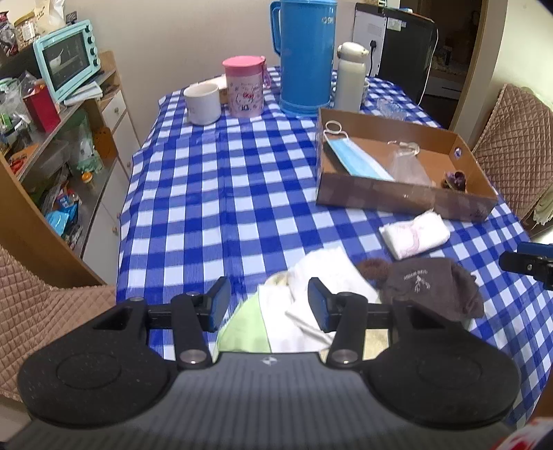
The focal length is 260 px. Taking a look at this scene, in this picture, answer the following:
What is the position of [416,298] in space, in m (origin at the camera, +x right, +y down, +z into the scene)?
(0.169, 0.090, 0.251)

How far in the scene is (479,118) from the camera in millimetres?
1464

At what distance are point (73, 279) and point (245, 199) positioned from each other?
2.477 feet

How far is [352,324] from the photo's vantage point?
0.253 feet

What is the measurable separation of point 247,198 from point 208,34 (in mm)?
1044

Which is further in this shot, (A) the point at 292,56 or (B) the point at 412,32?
(B) the point at 412,32

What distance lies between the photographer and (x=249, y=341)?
23.4cm

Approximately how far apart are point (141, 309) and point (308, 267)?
0.219 m

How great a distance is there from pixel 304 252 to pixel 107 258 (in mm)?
877

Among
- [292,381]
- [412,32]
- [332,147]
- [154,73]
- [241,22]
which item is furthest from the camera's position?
[154,73]

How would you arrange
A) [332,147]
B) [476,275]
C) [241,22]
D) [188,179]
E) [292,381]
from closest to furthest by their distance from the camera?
[292,381]
[476,275]
[188,179]
[332,147]
[241,22]

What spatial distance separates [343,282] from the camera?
0.843ft

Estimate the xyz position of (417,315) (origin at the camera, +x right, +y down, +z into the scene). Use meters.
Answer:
(0.054, 0.035, 0.078)

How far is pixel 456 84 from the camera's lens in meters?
2.490

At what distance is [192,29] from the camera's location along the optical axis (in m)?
0.932

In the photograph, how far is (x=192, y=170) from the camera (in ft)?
1.514

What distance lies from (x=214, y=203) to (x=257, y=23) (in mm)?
1064

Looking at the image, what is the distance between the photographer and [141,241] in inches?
14.15

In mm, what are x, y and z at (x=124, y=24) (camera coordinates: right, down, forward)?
(-684, -924, 812)

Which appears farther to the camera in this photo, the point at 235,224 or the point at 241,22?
the point at 241,22

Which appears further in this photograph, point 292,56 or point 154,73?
point 154,73

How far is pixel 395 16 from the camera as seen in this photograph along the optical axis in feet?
2.354

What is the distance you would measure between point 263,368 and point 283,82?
0.621 metres
